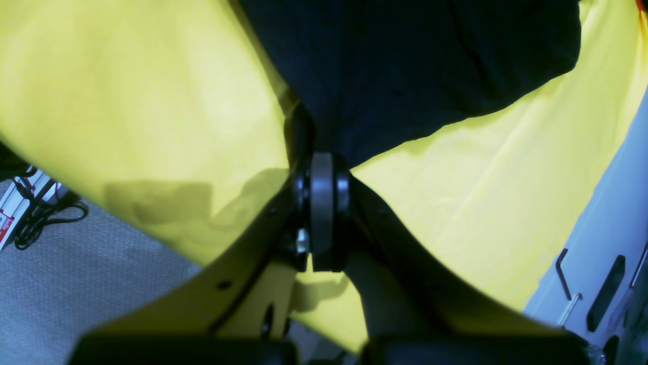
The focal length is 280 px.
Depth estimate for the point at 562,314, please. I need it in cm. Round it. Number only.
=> 43
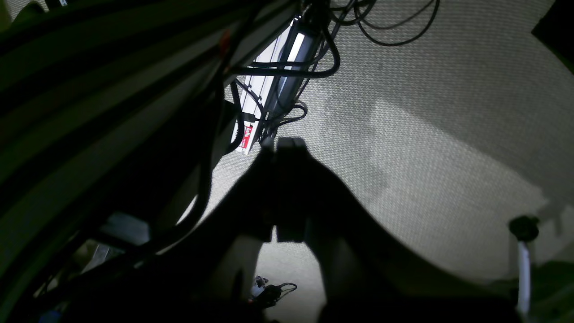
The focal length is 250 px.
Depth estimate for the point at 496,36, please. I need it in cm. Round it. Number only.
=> 46
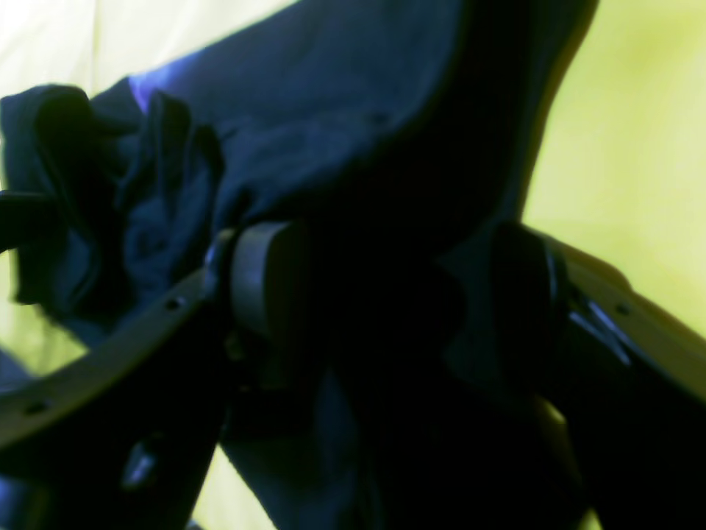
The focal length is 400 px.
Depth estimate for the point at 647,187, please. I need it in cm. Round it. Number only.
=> 10
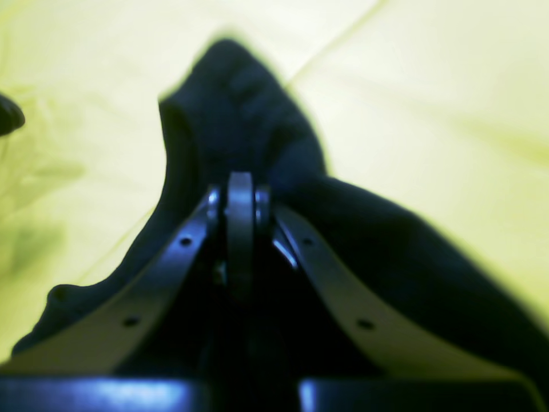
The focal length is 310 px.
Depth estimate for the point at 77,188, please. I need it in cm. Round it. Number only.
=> 26
